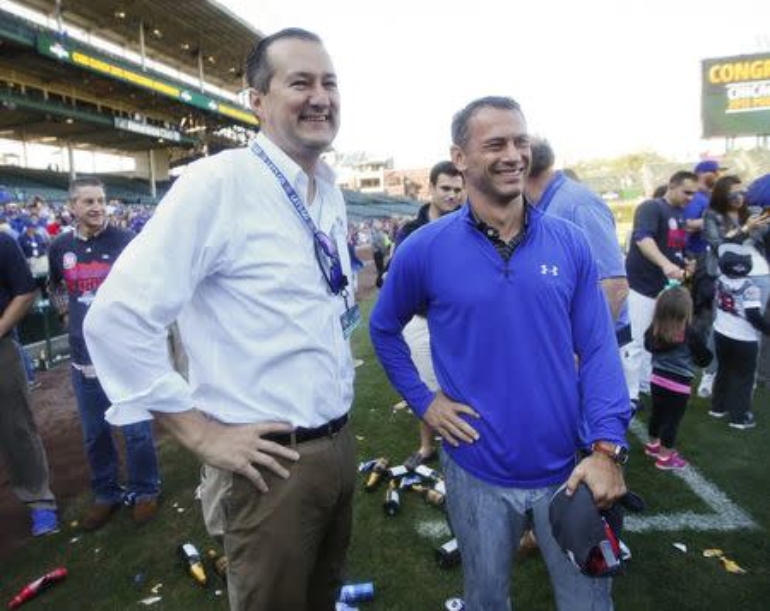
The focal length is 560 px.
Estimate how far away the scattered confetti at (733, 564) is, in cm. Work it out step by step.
Edges: (720, 555), (742, 574)
Actual span ≈ 16.7 cm
Span in the image = √((742 − 720)² + (574 − 555)²) = 29 px
Distance from the camera = focal length × actual span ÷ span in the image = 560 × 16.7 ÷ 29 = 322.5 cm
